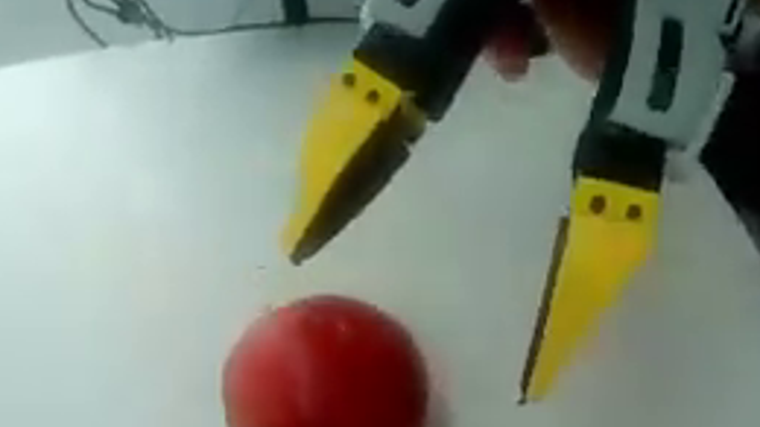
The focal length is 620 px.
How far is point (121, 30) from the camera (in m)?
0.667
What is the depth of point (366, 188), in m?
0.178
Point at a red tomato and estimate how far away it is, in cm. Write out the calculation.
Position in the image: (325, 378)
Edges: (223, 393), (428, 393)
Size in pixels = 428 - 223 = 205 px
Physical size: about 6.8 cm
Distance from the camera = focal length * physical size / size in pixels = 620 * 6.8 / 205 = 20.6 cm
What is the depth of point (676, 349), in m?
0.238
